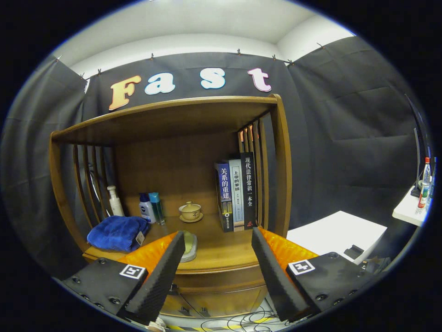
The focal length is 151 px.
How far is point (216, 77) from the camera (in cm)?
95.6
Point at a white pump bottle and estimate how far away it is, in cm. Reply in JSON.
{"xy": [115, 201], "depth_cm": 50.3}
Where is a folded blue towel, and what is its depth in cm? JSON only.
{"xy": [119, 233], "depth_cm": 35.2}
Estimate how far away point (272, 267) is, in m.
0.071
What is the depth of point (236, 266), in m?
0.288
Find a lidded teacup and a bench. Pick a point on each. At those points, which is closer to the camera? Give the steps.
Lidded teacup: pixel (190, 211), depth: about 54.9 cm
Bench: pixel (221, 256), depth: about 33.4 cm
Depths: 33.4 < 54.9
Answer: bench
